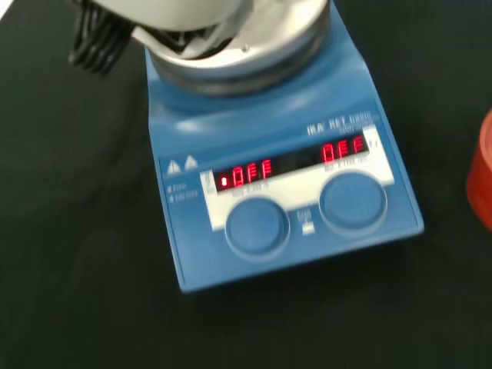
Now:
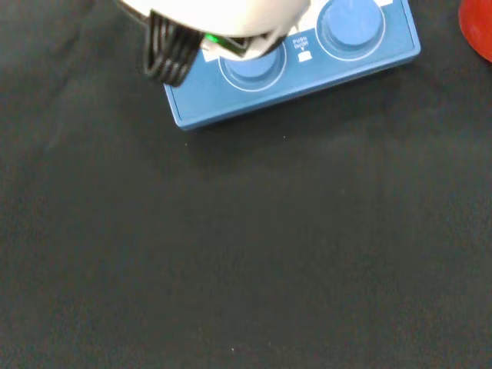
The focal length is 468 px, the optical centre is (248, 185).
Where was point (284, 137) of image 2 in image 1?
[288, 303]
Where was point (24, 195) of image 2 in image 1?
[30, 347]
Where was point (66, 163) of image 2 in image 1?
[74, 315]
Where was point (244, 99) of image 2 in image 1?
[248, 267]
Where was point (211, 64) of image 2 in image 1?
[217, 232]
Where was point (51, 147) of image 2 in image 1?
[62, 298]
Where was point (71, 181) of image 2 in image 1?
[75, 336]
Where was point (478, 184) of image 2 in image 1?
out of view
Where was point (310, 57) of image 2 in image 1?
[313, 230]
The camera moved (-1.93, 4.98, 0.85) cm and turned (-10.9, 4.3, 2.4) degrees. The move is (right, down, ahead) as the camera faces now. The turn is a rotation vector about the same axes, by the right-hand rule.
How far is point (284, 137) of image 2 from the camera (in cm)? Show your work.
In image 1: (288, 303)
Lens distortion: small
Without the rotation = (288, 303) rotated by (10.9, -4.3, -2.4) degrees = (255, 210)
Disparity in y = 210 - 137 = 73 px
Pixels from centre = 210 - 185 = 25 px
Depth = (focal length · move down - pixels from centre · move ahead) / disparity = (468 · 4.98 - 25 · 0.85) / 73 = (2330.64 - 21.25) / 73 = 2309.39 / 73 = 31.6 cm
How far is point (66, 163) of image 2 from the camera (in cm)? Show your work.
In image 1: (74, 315)
Lens distortion: small
Without the rotation = (74, 315) rotated by (10.9, -4.3, -2.4) degrees = (44, 233)
Disparity in y = 233 - 163 = 70 px
Pixels from centre = 233 - 185 = 48 px
Depth = (focal length · move down - pixels from centre · move ahead) / disparity = (468 · 4.98 - 48 · 0.85) / 70 = (2330.64 - 40.8) / 70 = 2289.84 / 70 = 32.7 cm
